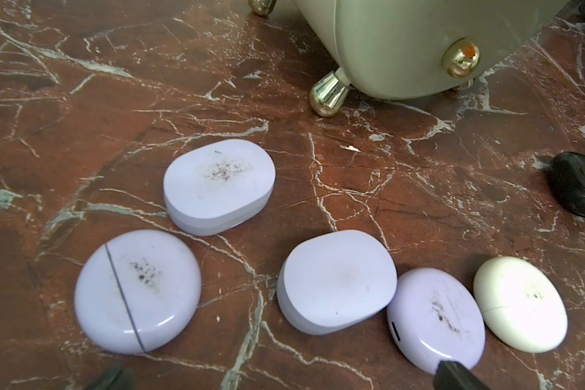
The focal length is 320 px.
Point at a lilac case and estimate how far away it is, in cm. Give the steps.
Location: (436, 325)
Endpoints: (389, 326), (480, 313)
Span in the image = sqrt((480 - 389)^2 + (326 - 313)^2) = 92 px
Actual span: about 4.8 cm
Depth = focal length * actual span / span in the image = 320 * 4.8 / 92 = 16.7 cm
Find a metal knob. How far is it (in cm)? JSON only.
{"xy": [461, 57], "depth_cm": 21.1}
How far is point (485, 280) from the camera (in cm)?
18.0
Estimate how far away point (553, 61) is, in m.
0.397
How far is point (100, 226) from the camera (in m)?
0.161
